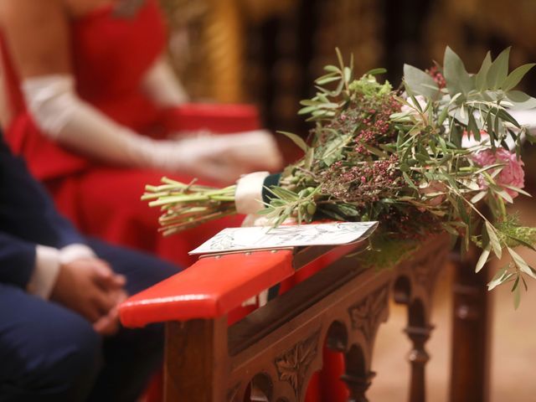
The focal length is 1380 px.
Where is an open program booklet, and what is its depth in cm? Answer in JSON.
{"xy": [286, 237], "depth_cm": 145.5}
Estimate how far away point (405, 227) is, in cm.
152.6
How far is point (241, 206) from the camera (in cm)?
158.2
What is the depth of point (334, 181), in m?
1.501
